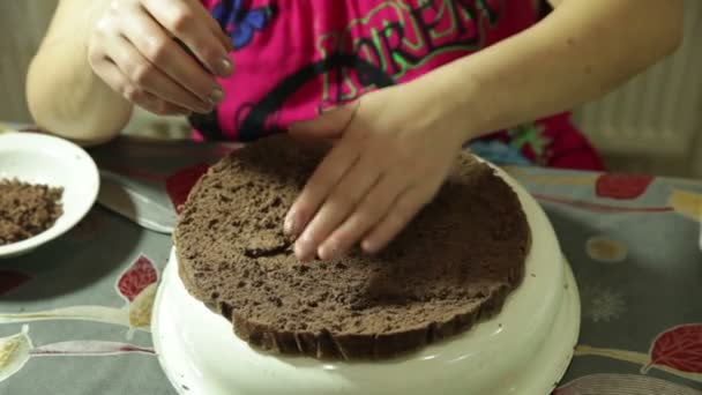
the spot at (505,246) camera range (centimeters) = 80
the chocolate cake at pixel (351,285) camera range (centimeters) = 78
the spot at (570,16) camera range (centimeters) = 86
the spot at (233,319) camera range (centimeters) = 76
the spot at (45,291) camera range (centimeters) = 88
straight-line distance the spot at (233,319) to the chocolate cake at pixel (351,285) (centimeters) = 8
